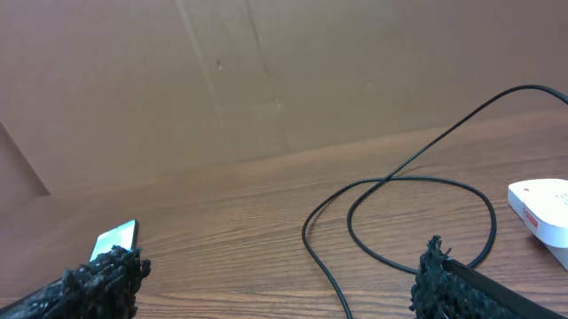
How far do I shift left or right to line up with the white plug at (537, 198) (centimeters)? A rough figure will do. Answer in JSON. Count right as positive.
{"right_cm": 26}
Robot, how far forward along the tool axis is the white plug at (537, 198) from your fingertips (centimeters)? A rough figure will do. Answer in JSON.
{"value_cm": 18}
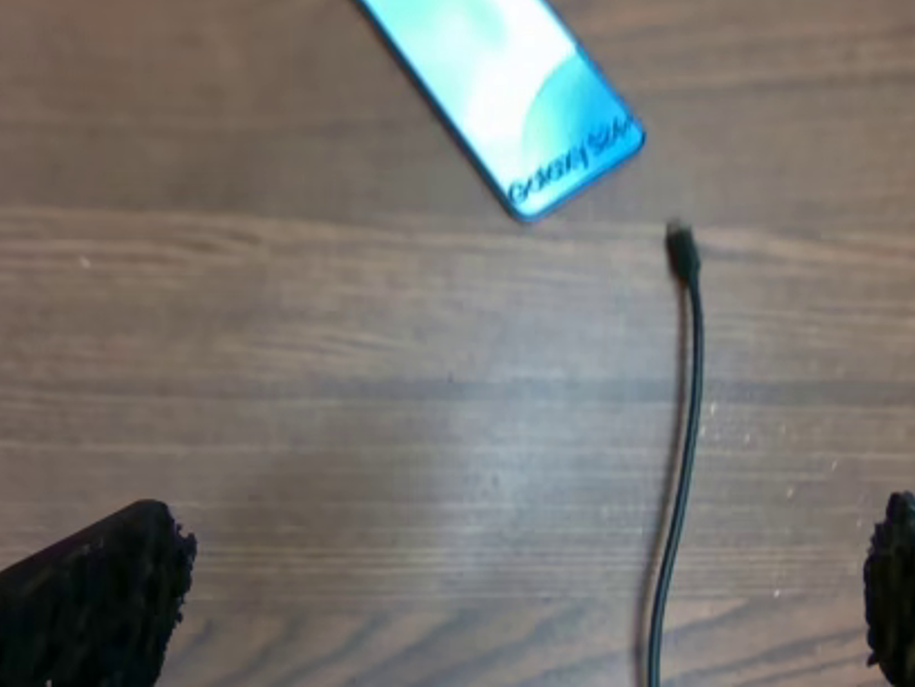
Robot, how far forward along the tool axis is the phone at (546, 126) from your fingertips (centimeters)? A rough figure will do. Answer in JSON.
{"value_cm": 26}
